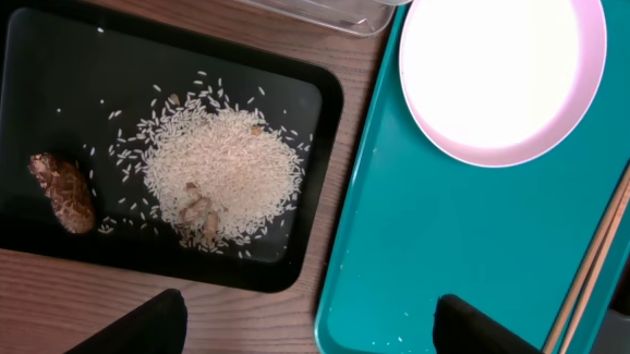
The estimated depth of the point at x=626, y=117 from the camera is 35.0 cm.
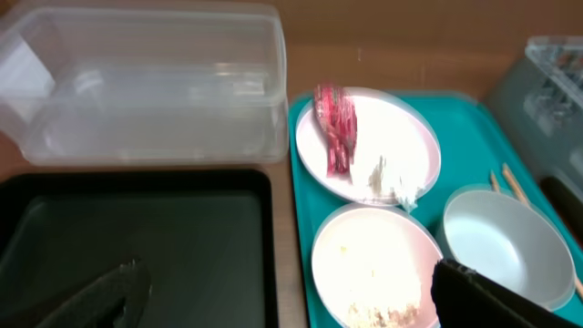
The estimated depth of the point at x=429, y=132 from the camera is 39.8 cm.
